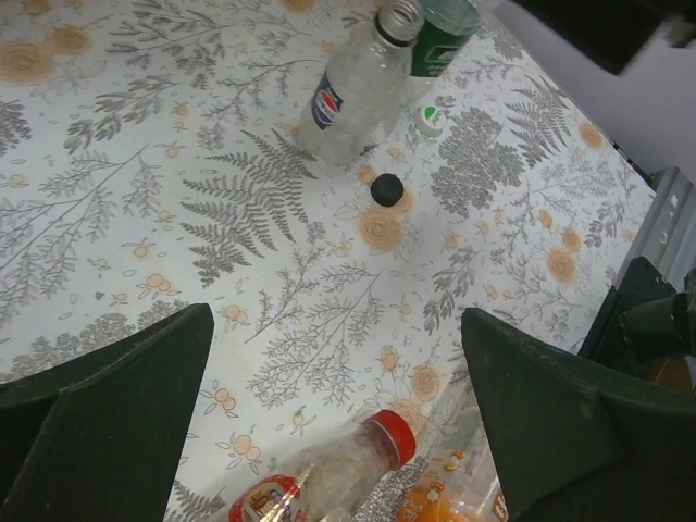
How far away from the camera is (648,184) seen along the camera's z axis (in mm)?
594

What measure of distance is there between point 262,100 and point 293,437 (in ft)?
0.954

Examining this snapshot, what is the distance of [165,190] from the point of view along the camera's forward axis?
0.332 meters

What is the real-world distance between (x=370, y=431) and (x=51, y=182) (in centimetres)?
29.0

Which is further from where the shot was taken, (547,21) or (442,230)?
(442,230)

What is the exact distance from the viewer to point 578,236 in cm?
48.9

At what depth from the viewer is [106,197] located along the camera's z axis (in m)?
0.314

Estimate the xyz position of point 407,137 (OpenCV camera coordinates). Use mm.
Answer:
(70, -132, 440)

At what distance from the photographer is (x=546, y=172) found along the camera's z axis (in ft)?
1.651

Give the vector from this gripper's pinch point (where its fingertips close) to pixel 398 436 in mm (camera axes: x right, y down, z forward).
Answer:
(43, 102, 148)

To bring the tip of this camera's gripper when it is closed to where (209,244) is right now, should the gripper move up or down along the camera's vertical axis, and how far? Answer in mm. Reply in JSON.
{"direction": "up", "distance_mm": 34}

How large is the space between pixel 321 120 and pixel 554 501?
0.306m

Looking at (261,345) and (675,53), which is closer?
(261,345)

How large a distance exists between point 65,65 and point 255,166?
0.542 ft

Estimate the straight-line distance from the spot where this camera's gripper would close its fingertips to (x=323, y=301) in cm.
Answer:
20.2

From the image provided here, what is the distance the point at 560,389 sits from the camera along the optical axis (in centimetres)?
8.3

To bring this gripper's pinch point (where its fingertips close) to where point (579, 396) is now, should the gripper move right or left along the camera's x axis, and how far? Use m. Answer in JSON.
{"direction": "right", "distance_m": 0.045}

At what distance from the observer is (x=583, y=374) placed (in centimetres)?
8.6

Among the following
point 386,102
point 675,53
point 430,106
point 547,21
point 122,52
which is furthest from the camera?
point 675,53

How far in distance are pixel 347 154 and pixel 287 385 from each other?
7.96 inches

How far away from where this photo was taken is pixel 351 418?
1.082 feet

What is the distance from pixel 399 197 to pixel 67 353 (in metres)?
0.291

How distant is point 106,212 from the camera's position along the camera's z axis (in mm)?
311

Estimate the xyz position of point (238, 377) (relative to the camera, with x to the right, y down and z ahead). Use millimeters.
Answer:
(-73, 82, 309)

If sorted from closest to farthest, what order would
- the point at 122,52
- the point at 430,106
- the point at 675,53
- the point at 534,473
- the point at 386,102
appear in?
the point at 534,473, the point at 386,102, the point at 122,52, the point at 430,106, the point at 675,53

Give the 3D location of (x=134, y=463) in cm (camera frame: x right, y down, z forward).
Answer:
(-4.7, 4.5, 9.6)

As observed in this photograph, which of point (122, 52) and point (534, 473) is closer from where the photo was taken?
point (534, 473)
